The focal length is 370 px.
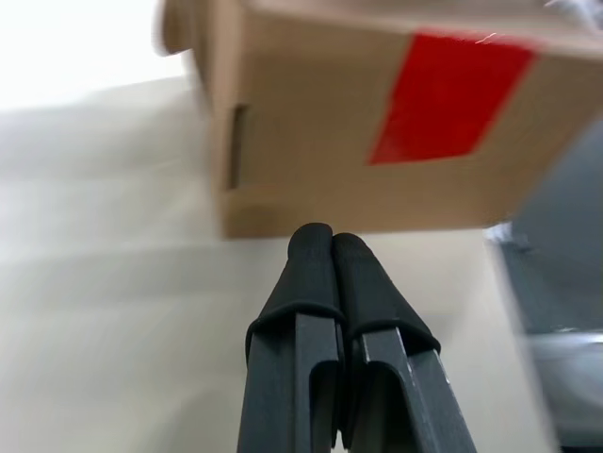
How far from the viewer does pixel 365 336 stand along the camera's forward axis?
0.061 meters

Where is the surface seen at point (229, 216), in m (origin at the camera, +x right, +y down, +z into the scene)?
(-0.027, -0.004, 0.143)

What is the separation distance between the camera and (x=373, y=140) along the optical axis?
0.128 m

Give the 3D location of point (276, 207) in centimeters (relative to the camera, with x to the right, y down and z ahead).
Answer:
(-0.9, -0.8, 14.2)

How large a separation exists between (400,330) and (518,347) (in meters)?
0.113

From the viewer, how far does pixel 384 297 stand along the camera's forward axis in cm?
6.8

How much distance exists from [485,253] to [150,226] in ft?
0.503

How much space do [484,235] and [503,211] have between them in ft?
0.049

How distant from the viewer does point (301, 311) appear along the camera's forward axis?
6.5 cm

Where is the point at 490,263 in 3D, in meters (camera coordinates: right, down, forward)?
(0.091, 0.017, 0.175)

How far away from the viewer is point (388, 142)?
0.427 ft

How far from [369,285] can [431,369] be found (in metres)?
0.018

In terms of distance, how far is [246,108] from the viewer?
10.9 cm

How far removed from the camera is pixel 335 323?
0.064 m

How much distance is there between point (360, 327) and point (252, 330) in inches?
0.75

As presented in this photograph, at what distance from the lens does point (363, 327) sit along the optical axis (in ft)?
0.203

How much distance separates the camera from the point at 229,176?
0.129 meters
